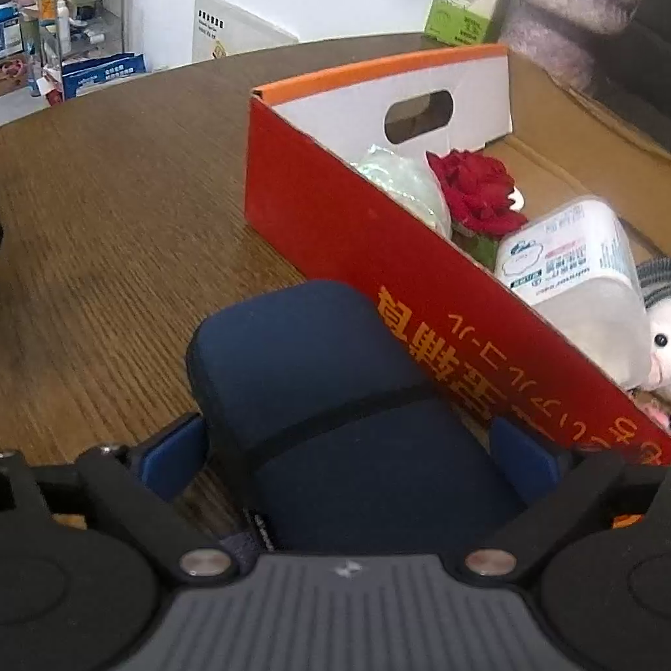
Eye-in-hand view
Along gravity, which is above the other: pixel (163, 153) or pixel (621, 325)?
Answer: pixel (621, 325)
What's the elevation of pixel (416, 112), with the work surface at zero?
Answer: 4.5 cm
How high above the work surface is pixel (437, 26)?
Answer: 1.5 cm
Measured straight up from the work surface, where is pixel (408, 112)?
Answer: 4.6 cm
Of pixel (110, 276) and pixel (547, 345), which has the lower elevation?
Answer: pixel (110, 276)
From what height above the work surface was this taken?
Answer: 16.6 cm
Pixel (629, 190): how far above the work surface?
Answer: 2.8 cm
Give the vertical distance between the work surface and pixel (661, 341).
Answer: 3.5 cm
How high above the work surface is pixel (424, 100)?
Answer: 5.0 cm
